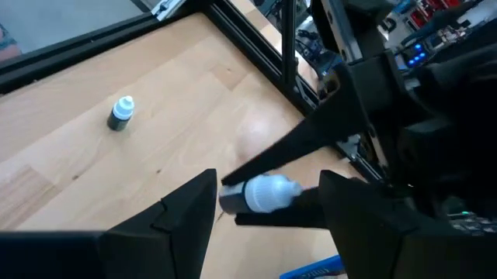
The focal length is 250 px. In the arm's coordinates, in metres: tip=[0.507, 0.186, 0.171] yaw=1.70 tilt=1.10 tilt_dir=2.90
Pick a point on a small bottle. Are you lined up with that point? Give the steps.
Small bottle: at (264, 193)
Spot straight below the gripper: (256, 189)
Offset right in the picture ~ 0.004 m
Offset up in the picture ~ -0.002 m
Picture right, in the arm's axes = (cos(yaw), sin(yaw)) = (cos(1.70), sin(1.70)) = (-0.129, 0.992)
Picture up, in the arm's axes = (-sin(yaw), cos(yaw)) = (-0.992, -0.129)
Move = offset right * picture right + offset up * picture up = 0.004 * (-0.129, 0.992) + (-0.002) * (-0.992, -0.129) = (0.001, 0.004) m
Goal = tip + move = (0.507, 0.186) + (0.001, 0.004) = (0.508, 0.190) m
Distance to move = sqrt(0.001**2 + 0.004**2) = 0.004 m
Lined up (within 0.02 m)? 0.004 < 0.02, so yes
